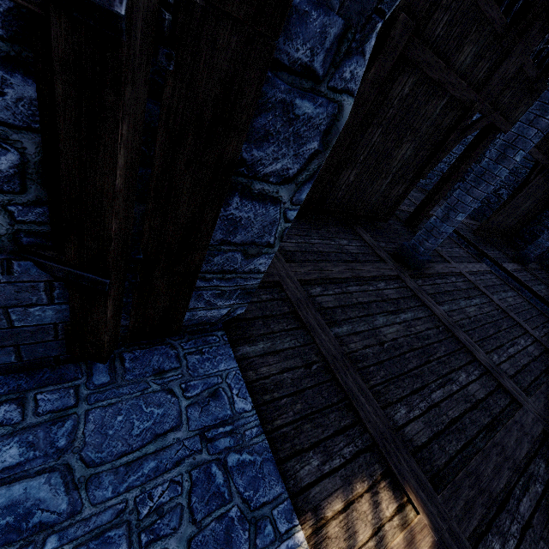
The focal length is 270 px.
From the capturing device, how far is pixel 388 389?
126 inches

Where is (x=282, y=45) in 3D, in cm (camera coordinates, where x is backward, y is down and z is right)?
(-123, -103, 4)

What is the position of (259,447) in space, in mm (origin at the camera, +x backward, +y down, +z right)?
(-2137, 1345, -117)

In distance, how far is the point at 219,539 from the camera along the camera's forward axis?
1673mm

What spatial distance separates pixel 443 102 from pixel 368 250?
9.98ft

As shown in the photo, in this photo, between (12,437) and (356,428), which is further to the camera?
(356,428)

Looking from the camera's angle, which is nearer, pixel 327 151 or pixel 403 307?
pixel 327 151

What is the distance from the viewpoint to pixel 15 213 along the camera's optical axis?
4.12 ft

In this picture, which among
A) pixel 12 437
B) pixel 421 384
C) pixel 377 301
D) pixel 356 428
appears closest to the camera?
pixel 12 437

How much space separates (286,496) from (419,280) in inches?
200

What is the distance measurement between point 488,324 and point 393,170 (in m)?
3.77

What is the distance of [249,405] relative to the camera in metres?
2.34

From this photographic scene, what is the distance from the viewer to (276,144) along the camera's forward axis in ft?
5.16

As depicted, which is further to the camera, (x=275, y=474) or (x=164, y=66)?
(x=275, y=474)

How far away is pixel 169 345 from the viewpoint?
2439 mm

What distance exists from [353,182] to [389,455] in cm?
480

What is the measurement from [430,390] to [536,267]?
12564mm

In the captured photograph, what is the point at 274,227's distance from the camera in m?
2.06

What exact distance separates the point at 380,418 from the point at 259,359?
54.4 inches

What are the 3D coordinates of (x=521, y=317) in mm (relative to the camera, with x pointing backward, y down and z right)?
(-6695, 1057, 6015)

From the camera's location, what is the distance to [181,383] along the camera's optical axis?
2.25 meters

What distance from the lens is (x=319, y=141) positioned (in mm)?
1685

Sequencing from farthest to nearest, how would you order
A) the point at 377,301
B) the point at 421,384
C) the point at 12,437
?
the point at 377,301, the point at 421,384, the point at 12,437
